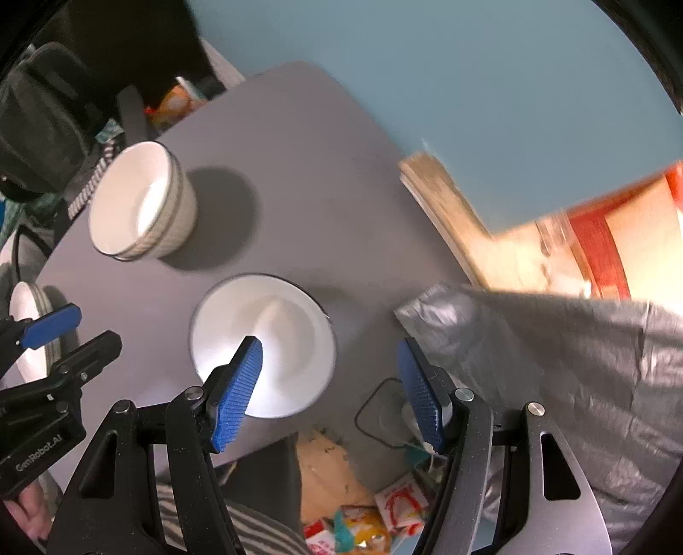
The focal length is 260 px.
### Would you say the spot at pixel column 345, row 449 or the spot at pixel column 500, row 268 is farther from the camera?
The spot at pixel column 345, row 449

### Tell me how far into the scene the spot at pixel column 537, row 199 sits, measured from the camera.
5 in

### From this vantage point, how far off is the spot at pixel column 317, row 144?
9 in

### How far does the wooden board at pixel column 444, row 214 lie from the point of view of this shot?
8 in

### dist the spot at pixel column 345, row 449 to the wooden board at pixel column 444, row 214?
37 in

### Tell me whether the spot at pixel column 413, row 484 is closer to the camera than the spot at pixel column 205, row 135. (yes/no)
No

